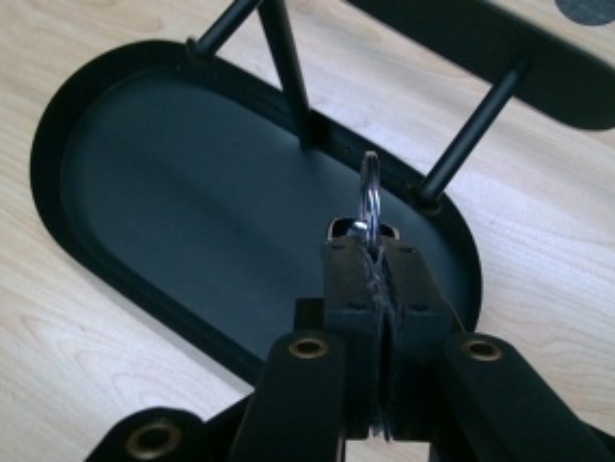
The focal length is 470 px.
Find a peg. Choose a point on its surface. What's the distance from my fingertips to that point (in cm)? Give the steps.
Where the fingertips would meet: at (366, 286), depth ≈ 11.2 cm
Peg: at (471, 130), depth ≈ 10.4 cm
Forward = object depth − fingertip depth = 10.4 − 11.2 = -0.8 cm
Right of the fingertips ≈ 2.3 cm
Down from the fingertips ≈ -3.5 cm
Straight-line distance = √(forward² + right² + down²) = √((-0.8)² + 2.3² + (-3.5)²) = 4.3 cm
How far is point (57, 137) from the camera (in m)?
0.315
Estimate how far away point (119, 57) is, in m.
0.303
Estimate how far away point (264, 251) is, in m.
0.298
